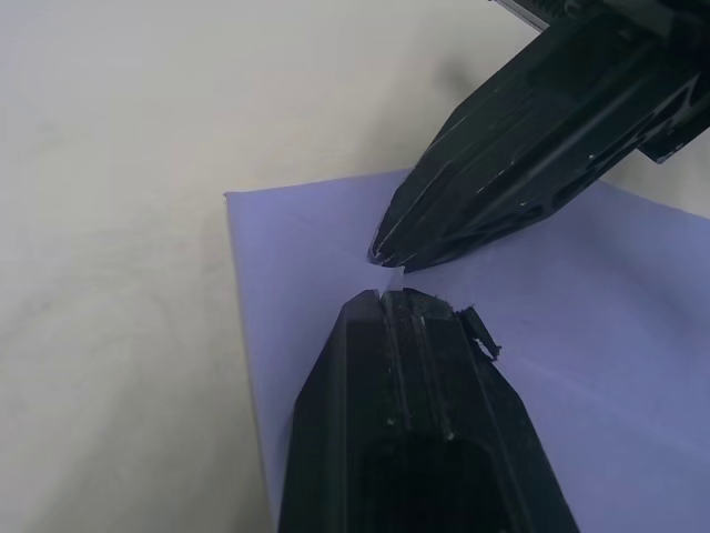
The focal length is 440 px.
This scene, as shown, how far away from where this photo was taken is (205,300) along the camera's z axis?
9.5cm

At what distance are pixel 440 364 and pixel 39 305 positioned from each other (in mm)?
86

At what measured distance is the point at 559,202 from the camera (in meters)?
0.09

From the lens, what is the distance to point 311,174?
0.371ft

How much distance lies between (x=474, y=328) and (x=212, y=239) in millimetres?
62

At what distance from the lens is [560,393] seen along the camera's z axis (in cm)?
9.3

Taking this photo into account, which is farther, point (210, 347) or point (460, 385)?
point (210, 347)

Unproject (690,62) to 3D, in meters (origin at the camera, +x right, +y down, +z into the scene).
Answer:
(0.060, -0.037, 0.078)

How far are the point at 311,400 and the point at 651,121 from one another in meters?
0.08

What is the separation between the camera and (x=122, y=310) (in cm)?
9.3

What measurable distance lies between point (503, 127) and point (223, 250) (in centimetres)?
6.6

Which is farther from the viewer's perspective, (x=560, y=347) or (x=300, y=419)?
(x=560, y=347)

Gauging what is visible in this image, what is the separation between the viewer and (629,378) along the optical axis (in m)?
0.10

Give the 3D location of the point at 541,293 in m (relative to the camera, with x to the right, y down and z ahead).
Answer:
(0.045, 0.007, 0.106)

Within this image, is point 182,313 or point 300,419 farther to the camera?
point 182,313

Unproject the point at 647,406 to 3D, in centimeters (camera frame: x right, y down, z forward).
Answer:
(6.3, 3.1, 9.3)

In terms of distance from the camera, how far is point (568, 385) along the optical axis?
0.310 feet

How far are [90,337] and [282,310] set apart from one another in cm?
4.0

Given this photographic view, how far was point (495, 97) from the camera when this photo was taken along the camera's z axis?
3.42 inches

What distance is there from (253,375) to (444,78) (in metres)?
0.12

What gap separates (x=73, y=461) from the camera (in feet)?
0.26
